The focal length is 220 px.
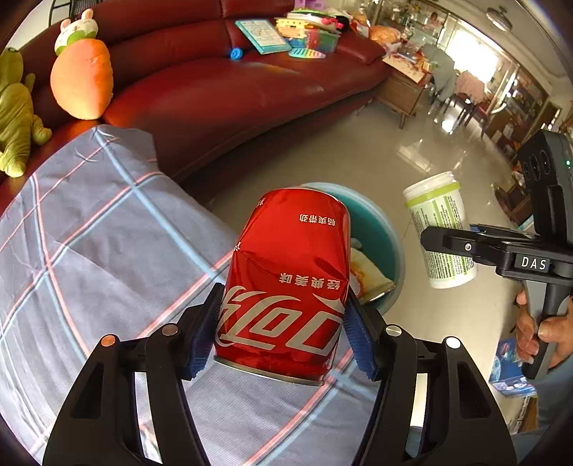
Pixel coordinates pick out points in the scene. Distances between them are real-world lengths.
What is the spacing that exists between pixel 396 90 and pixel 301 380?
6.093 feet

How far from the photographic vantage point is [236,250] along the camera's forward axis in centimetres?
10.5

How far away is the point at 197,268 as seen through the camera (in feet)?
0.647

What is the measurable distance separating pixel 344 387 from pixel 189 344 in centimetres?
16.2

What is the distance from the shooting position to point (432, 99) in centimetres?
230.8

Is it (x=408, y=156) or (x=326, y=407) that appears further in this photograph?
(x=408, y=156)

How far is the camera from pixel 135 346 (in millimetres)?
64

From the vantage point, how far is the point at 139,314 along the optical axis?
0.536ft

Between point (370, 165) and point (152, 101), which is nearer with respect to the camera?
point (152, 101)

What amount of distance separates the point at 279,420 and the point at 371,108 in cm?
202.0

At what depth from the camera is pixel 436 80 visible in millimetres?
1899

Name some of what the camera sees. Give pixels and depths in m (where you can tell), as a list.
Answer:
- dented red can (290, 283): 0.090 m
- checked cloth (89, 250)

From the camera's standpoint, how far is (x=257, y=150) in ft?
2.243

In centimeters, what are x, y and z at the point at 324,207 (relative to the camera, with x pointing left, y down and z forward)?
(-2.2, -1.3, 10.8)

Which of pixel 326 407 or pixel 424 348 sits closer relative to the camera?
pixel 424 348

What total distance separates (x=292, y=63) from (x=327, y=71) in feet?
0.534

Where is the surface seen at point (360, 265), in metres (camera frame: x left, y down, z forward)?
(-0.122, 0.048, 0.320)

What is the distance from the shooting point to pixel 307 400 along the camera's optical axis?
0.149m
